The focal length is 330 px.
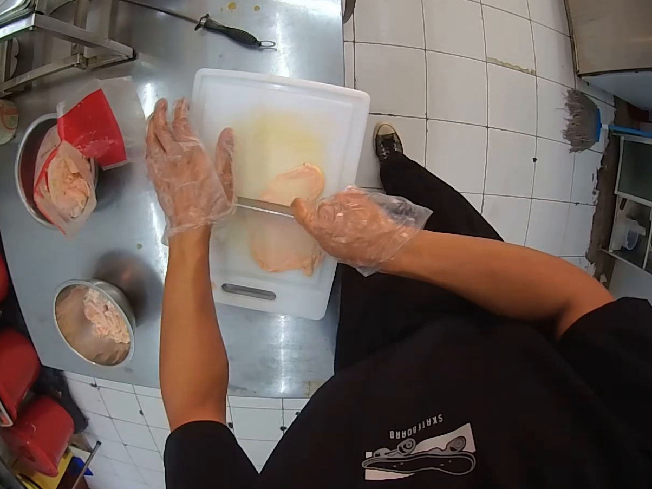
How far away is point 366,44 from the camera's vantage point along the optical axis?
117.3 centimetres

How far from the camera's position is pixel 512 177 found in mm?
1368

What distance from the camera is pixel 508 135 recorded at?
4.312 ft

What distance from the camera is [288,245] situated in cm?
47.9

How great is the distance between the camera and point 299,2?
1.258ft

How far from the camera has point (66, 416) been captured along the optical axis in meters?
1.488

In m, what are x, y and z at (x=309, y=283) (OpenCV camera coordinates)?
(-0.025, 0.059, 0.502)

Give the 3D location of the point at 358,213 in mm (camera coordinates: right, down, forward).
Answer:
(39, -37, 395)

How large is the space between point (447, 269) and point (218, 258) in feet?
1.076

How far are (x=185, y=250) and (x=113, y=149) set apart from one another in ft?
0.649

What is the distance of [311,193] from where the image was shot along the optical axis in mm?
459

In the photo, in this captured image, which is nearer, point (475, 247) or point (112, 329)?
point (475, 247)

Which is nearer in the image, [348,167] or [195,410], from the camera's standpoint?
[195,410]

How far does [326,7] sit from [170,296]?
45.1 cm

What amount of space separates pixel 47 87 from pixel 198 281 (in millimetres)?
486

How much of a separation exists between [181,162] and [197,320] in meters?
0.195

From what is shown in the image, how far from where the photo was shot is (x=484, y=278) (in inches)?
12.48

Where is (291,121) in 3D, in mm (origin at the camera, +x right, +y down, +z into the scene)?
(-43, -163, 419)

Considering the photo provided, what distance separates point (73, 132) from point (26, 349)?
197.7cm

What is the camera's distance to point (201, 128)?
0.420 m
